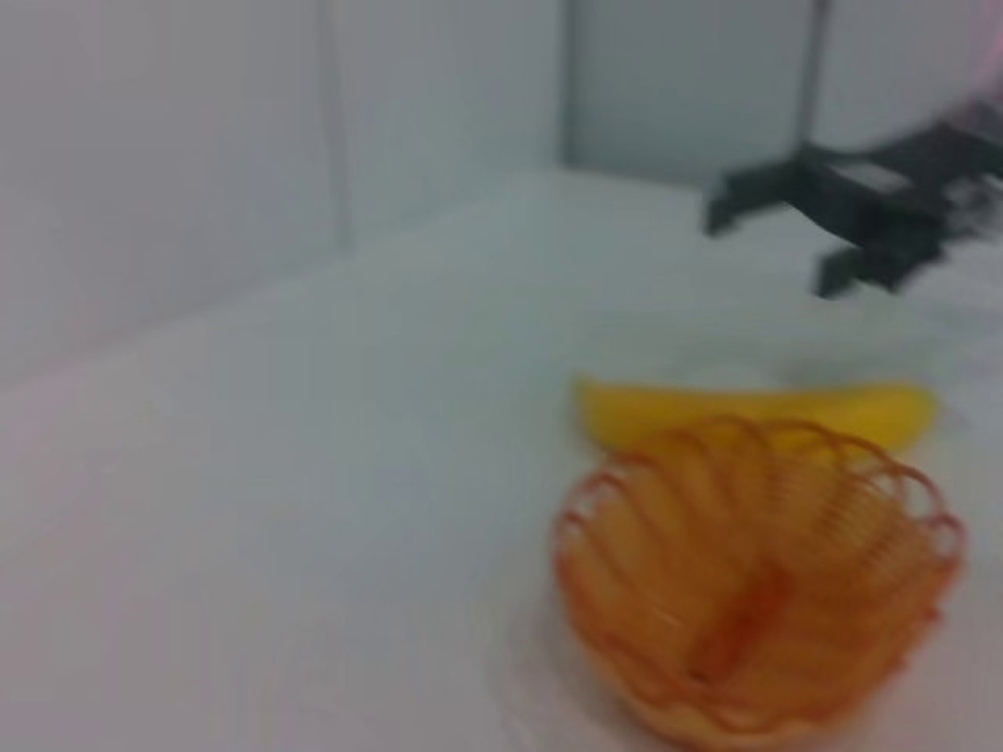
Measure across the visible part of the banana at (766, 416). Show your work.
True size ≈ 17.8 cm
Endpoints: (580, 414), (932, 418)
Size in the image = √((932 − 580)² + (418 − 414)²) = 352 px
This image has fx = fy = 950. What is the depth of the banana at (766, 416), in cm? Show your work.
Depth = focal length × true size ÷ size in the image = 950 × 17.8 ÷ 352 = 48.0 cm
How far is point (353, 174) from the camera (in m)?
0.743
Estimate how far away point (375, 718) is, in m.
0.317
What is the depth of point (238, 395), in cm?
53.0
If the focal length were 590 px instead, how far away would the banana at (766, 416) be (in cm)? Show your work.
Depth = focal length × true size ÷ size in the image = 590 × 17.8 ÷ 352 = 29.8 cm
